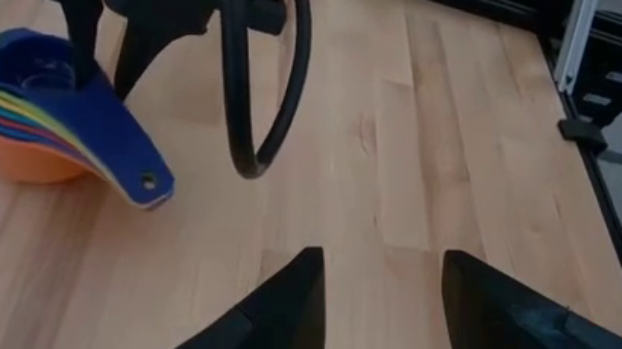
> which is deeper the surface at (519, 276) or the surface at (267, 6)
surface at (519, 276)
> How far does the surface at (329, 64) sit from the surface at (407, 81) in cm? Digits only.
8.3
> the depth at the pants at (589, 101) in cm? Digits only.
Can't see any pants.
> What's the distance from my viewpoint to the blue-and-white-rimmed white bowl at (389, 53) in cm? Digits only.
Can't see any blue-and-white-rimmed white bowl.
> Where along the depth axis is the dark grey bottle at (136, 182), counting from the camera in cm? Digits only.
Not in frame.
